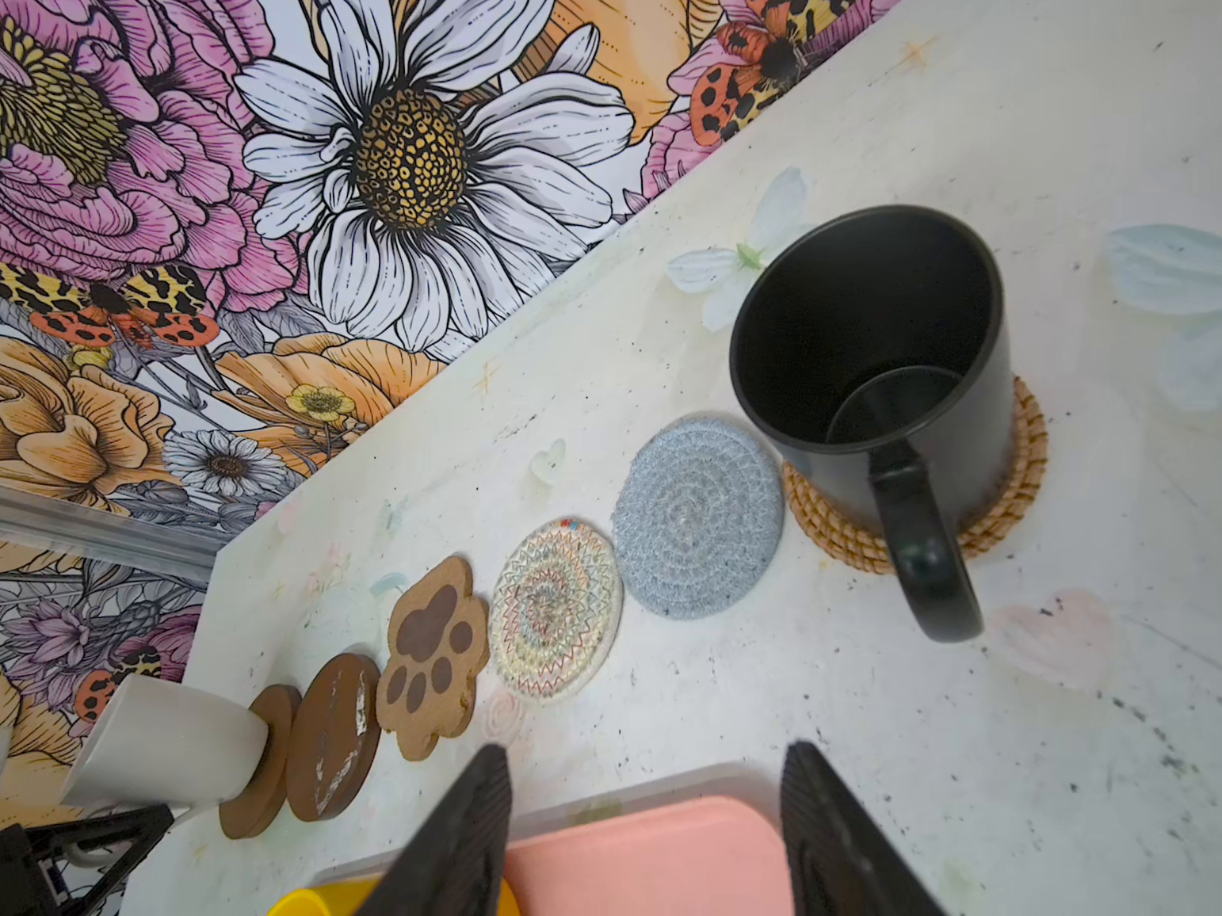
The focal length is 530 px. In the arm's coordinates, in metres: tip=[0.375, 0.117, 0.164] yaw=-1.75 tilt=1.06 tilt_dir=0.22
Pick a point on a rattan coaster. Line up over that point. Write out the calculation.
Rattan coaster: at (1002, 509)
Going straight down, the gripper lands at: (868, 762)
Error right in the image ≈ 0.067 m
Error up in the image ≈ 0.082 m
Image right, in the arm's axes = (cos(yaw), sin(yaw)) = (cos(-1.75), sin(-1.75)) = (-0.178, -0.984)
Image up, in the arm's axes = (-sin(yaw), cos(yaw)) = (0.984, -0.178)
Move = error right · image right + error up · image up = 0.067 · (-0.178, -0.984) + 0.082 · (0.984, -0.178) = (0.069, -0.081) m
New position = tip + move = (0.375, 0.117) + (0.069, -0.081) = (0.444, 0.036) m
Distance to move = √(0.069² + (-0.081)²) = 0.106 m
Lined up already (within 0.02 m)? 0.106 ≥ 0.02, so no
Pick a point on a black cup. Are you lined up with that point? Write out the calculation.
Black cup: at (870, 352)
Going straight down, the gripper lands at: (868, 762)
Error right in the image ≈ 0.037 m
Error up in the image ≈ 0.148 m
Image right, in the arm's axes = (cos(yaw), sin(yaw)) = (cos(-1.75), sin(-1.75)) = (-0.178, -0.984)
Image up, in the arm's axes = (-sin(yaw), cos(yaw)) = (0.984, -0.178)
Move = error right · image right + error up · image up = 0.037 · (-0.178, -0.984) + 0.148 · (0.984, -0.178) = (0.139, -0.063) m
New position = tip + move = (0.375, 0.117) + (0.139, -0.063) = (0.514, 0.054) m
Distance to move = √(0.139² + (-0.063)²) = 0.153 m
Lined up (within 0.02 m)? 0.153 ≥ 0.02, so no
